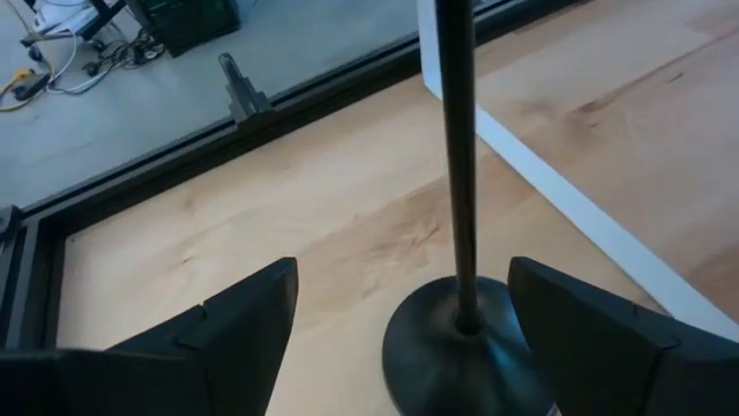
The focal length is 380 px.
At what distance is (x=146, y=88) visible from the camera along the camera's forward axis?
206.1 cm

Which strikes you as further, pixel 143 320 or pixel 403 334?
pixel 143 320

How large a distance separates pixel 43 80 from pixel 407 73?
299.1 centimetres

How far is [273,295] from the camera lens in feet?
0.284

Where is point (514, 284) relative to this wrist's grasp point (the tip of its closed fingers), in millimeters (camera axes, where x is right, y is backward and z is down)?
(30, 4, 2)

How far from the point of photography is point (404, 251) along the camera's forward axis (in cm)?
19.3

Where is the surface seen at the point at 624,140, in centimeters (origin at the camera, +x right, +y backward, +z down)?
(14.3, -21.0, -4.0)

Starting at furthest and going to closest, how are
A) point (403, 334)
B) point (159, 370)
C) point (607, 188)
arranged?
point (607, 188) > point (403, 334) > point (159, 370)

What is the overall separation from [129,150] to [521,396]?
201.8cm

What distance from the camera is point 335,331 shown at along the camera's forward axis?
0.173 metres

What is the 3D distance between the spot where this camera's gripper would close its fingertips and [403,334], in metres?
0.062

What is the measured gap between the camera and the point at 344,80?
26.8 centimetres

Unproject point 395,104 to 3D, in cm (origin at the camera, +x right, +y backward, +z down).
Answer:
(1.7, -26.7, -7.6)

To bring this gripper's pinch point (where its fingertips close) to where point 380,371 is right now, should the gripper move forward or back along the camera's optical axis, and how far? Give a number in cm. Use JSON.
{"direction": "forward", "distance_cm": 4.9}

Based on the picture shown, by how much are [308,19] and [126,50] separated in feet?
3.951

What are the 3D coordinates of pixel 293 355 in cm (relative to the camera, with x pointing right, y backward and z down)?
(-3.5, -17.0, 6.5)

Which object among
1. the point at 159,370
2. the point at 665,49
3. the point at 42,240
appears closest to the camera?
the point at 159,370

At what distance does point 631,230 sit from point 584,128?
73 millimetres

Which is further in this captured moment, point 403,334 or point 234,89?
point 234,89

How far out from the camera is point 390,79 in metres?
0.280

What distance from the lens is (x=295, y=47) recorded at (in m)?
2.031

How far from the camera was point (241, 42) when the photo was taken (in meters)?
2.183

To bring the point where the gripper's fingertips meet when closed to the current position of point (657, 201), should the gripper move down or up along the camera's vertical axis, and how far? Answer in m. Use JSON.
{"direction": "up", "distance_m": 0.024}

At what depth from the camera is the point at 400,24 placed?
6.503 ft

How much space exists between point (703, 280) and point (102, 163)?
6.897 ft

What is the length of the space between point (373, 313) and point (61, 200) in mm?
223
